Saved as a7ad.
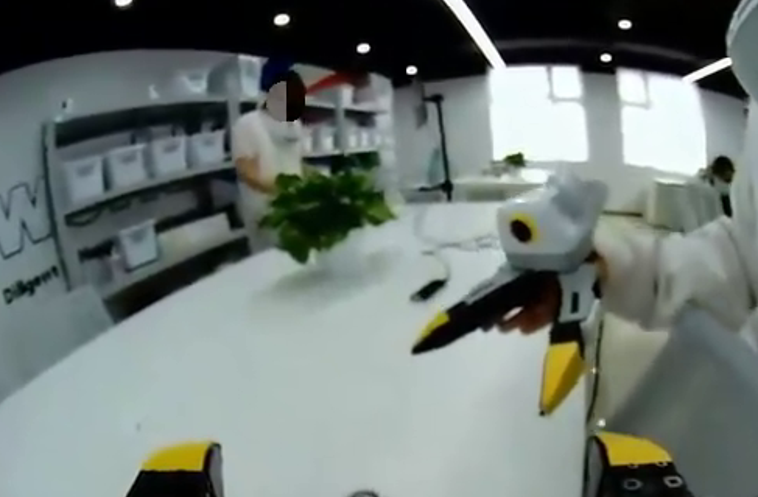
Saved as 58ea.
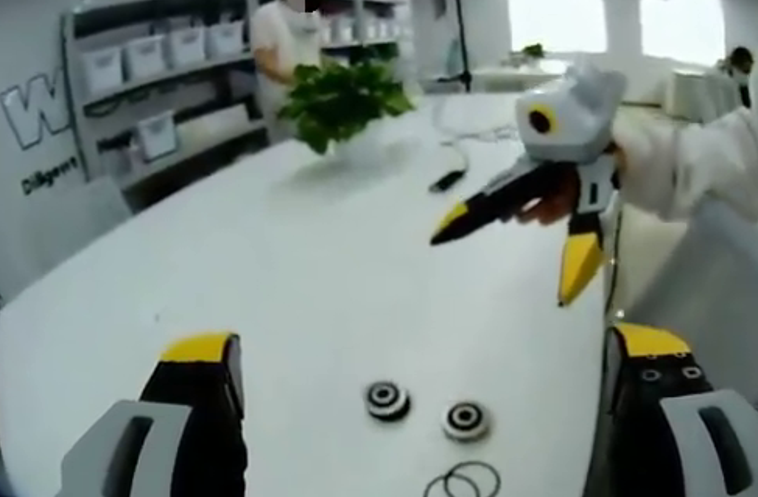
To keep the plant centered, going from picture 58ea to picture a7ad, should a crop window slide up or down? down
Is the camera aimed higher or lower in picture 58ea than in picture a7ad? lower
